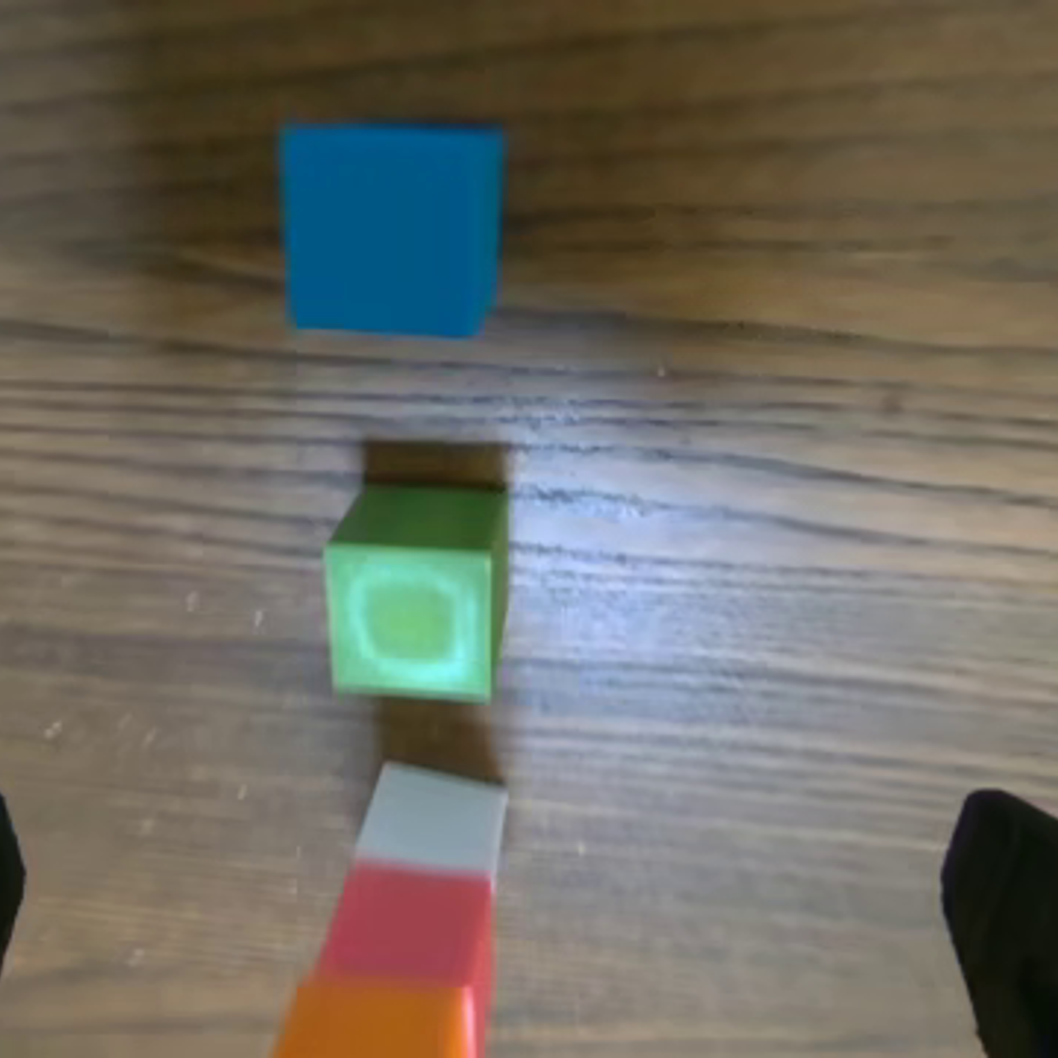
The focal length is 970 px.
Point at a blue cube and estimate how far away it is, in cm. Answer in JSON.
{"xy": [389, 186], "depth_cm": 12.7}
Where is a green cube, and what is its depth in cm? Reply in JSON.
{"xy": [421, 539], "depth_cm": 15.0}
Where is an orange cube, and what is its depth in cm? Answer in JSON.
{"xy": [351, 1003], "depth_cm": 14.3}
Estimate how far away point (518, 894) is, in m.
0.203
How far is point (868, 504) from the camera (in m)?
0.161
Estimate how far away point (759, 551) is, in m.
0.167
